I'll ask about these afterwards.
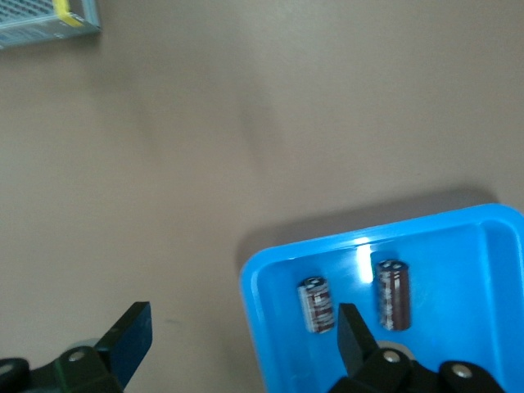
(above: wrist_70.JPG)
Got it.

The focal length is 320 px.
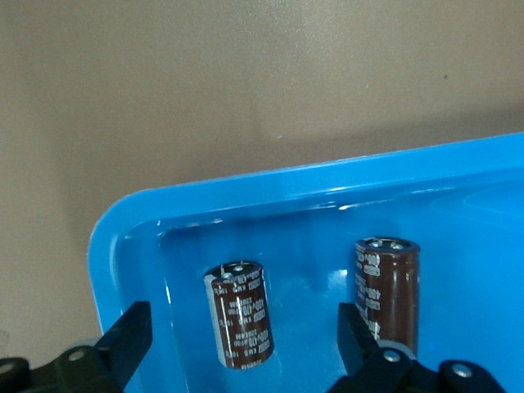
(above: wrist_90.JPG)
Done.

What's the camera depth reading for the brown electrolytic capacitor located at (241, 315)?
Its depth is about 149 mm.

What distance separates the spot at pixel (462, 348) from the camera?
Maybe 176 mm.

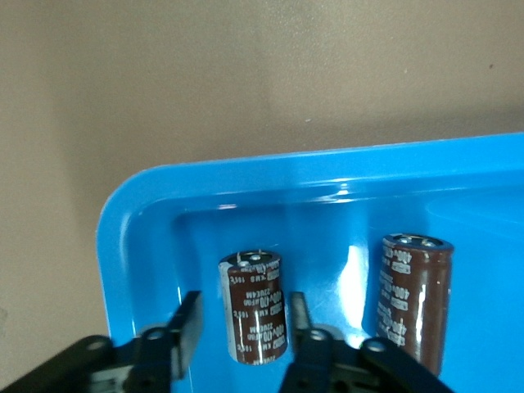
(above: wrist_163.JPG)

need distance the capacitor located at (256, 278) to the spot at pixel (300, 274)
That's roughly 37 mm.

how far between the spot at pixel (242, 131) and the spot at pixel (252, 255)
It's about 62 mm.

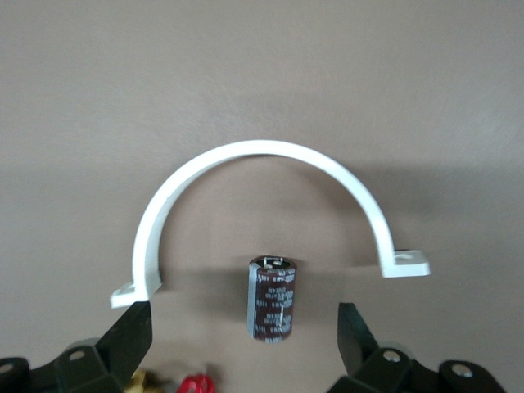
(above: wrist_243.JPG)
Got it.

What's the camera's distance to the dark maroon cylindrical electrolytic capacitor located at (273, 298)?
Roughly 192 mm from the viewpoint.

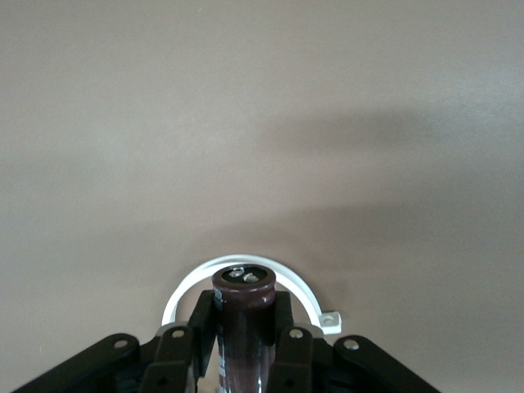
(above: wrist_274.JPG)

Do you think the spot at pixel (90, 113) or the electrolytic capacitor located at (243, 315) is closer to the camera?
I'd say the electrolytic capacitor located at (243, 315).

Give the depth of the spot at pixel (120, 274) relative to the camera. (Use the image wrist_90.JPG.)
152 mm or so.

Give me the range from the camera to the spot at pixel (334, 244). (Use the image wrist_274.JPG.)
Depth: 312 mm.

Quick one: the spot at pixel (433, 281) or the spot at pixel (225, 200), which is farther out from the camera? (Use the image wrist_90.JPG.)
The more distant is the spot at pixel (433, 281).

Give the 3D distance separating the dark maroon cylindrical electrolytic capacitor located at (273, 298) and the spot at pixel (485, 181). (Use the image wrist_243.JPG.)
About 150 mm apart.

